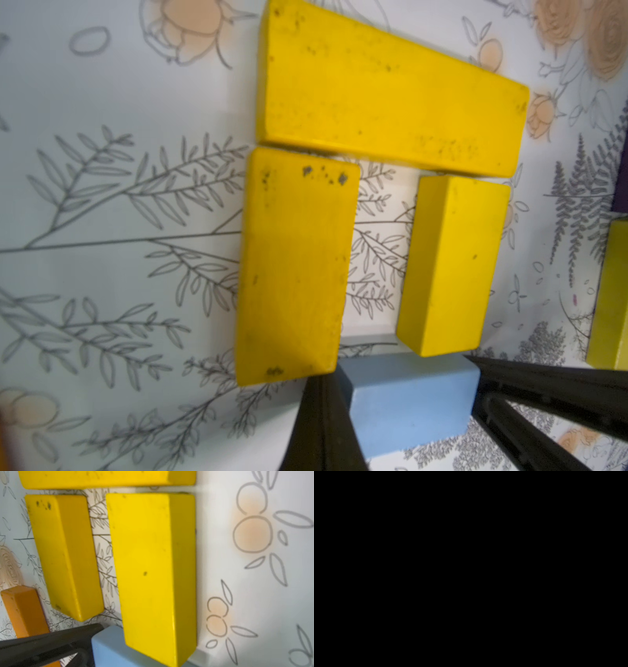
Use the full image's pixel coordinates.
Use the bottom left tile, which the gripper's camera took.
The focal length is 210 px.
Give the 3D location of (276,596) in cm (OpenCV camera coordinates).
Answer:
(3.9, 0.8, 6.2)

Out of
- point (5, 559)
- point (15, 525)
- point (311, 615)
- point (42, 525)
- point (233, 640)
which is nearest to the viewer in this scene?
point (311, 615)

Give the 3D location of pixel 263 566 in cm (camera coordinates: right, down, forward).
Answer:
(3.5, -0.1, 6.3)

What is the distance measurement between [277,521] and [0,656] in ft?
0.41

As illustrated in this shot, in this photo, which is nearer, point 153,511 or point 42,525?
point 153,511

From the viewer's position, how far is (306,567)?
54mm

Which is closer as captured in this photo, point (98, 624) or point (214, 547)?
point (214, 547)

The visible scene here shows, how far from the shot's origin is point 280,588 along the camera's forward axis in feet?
0.20

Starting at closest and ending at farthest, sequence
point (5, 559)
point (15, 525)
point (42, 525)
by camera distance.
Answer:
point (42, 525)
point (15, 525)
point (5, 559)

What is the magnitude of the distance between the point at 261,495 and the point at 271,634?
4.4 cm

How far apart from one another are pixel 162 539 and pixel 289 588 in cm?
4.3

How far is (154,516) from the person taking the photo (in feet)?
0.23

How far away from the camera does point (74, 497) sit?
0.11 meters

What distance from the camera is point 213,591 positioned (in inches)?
3.07

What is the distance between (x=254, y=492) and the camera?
5.9 cm

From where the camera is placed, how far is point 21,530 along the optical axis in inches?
6.92

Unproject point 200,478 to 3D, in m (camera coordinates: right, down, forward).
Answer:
(0.015, -0.028, 0.070)

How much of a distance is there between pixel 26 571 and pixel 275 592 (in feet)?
0.62

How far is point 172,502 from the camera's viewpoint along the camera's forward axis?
0.214 feet

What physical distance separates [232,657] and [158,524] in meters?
0.06

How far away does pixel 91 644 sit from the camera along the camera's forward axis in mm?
119
